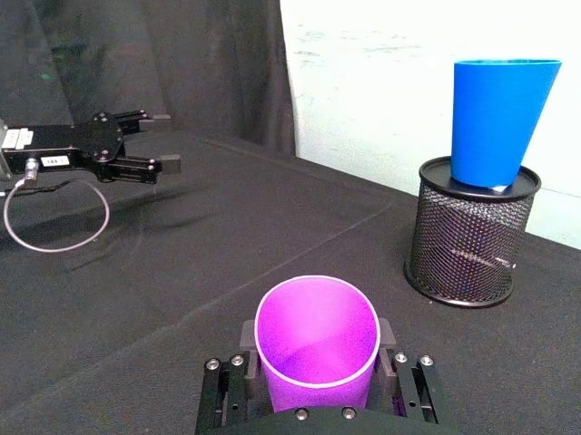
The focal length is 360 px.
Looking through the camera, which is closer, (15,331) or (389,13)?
(15,331)

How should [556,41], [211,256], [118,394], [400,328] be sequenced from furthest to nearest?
[556,41] > [211,256] > [400,328] > [118,394]

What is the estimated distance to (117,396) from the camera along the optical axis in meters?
0.224

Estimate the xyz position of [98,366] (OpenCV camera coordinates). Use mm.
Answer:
(-132, 103, 245)

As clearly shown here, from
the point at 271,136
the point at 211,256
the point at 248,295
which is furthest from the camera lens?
the point at 271,136

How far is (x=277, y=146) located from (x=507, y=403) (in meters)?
0.892

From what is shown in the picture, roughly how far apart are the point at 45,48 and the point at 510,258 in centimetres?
78.9

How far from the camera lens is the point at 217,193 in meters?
0.507

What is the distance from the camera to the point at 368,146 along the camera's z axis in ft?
2.809

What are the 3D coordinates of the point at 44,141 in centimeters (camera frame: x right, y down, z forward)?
(-22.6, -7.0, 32.6)

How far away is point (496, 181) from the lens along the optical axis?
0.819ft

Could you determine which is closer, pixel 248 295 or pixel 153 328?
pixel 153 328

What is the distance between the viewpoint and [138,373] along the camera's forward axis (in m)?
0.239

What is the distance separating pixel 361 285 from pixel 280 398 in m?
0.185

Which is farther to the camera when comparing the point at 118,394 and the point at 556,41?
the point at 556,41

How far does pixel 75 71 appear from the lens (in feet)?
2.246

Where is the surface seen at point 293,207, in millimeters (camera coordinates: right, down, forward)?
(5, -13, 456)

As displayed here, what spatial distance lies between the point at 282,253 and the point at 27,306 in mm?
229

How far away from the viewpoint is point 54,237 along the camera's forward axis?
405 mm

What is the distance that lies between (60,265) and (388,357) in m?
0.344

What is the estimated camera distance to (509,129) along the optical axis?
22.8cm

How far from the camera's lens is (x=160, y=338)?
26.6 centimetres

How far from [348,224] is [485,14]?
0.445 metres
